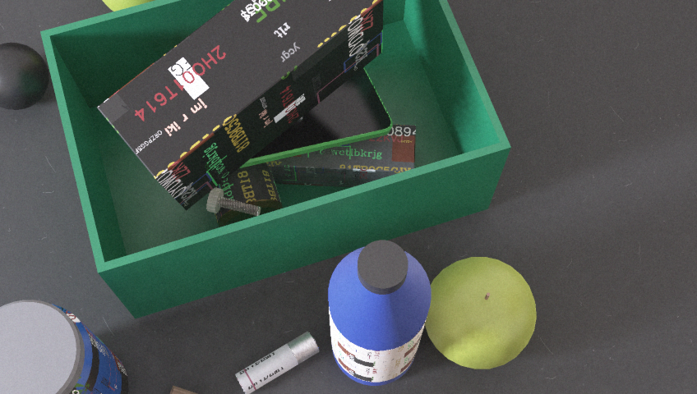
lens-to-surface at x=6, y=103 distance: 30.8 in
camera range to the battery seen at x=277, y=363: 28.1 in
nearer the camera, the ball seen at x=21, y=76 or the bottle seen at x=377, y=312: The bottle
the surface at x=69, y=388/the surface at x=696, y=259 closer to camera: The surface at x=69, y=388
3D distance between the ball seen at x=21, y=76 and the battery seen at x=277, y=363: 12.5 in
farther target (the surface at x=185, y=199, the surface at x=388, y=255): The surface at x=185, y=199
